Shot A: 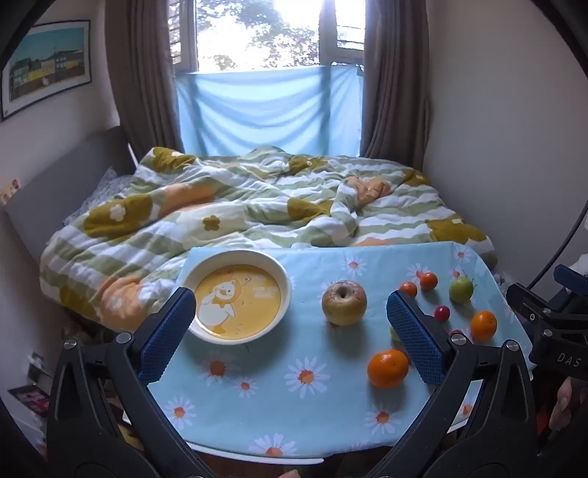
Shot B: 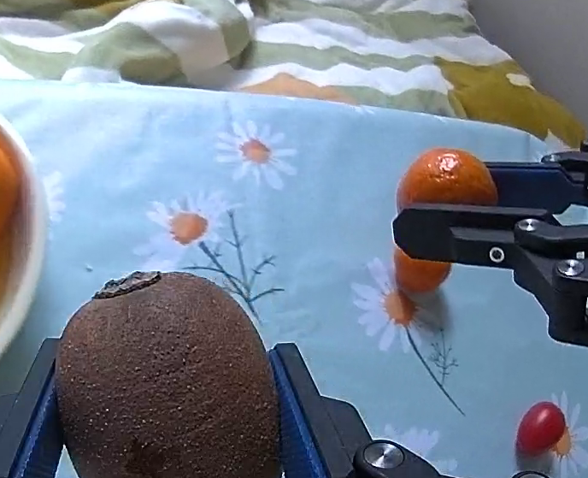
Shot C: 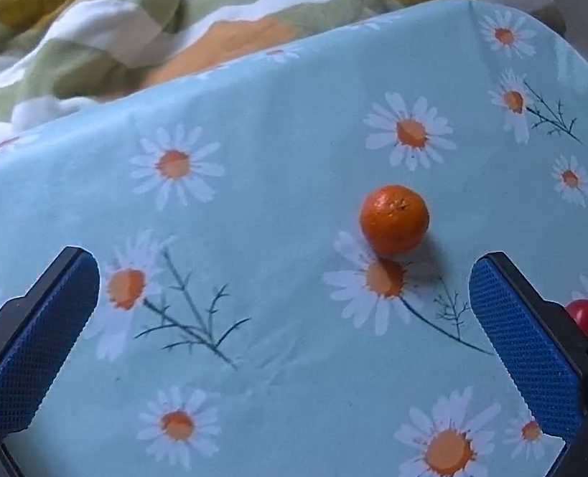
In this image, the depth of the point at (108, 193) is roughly 23.2 centimetres.
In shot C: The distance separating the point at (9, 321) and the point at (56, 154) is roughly 19.0 centimetres.
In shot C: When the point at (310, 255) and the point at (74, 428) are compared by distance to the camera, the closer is the point at (74, 428).
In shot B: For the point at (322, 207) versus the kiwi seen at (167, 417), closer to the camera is the kiwi seen at (167, 417).
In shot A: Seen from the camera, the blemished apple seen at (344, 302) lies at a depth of 31.2 centimetres.
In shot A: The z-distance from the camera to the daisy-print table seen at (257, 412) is 22.9 centimetres.
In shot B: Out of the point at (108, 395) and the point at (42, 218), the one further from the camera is the point at (42, 218).
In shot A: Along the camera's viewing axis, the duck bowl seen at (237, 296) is 38.5 centimetres out.
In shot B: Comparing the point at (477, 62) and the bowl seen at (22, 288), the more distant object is the point at (477, 62).
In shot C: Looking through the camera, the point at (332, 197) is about 24.8 centimetres away.
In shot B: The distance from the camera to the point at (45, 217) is 22.1 centimetres.
